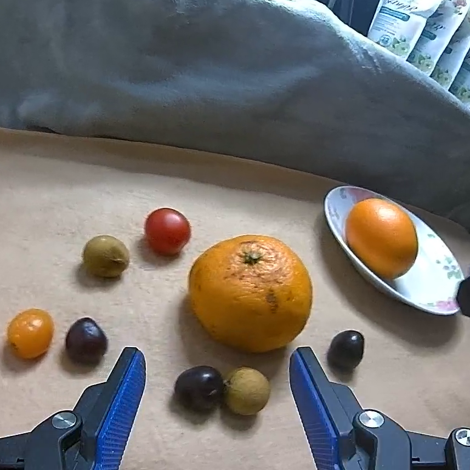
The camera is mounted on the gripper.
Should a gripper that must stay clear of the large orange at pixel (250, 293) avoid moving right from the dark grape at pixel (85, 339), as seen by the camera?
=> Yes.
If the greenish fruit at pixel (105, 255) is the target, which direction of camera turn would worsen the aim, left or right?
=> Right.
If a robot sorting these two by position mixed up its rule and ordered them right-to-left instead of left-to-right, which comes first, the greenish fruit at pixel (105, 255) or the tan round fruit at pixel (245, 390)?
=> The tan round fruit.
In 'from the camera, the large orange at pixel (250, 293) is on the ___ of the dark grape at pixel (85, 339)', which option is incorrect, left or right?
=> Left.
Reading this photo right to left, which comes first, the red tomato at pixel (166, 230) or the tan round fruit at pixel (245, 390)?
=> The tan round fruit.
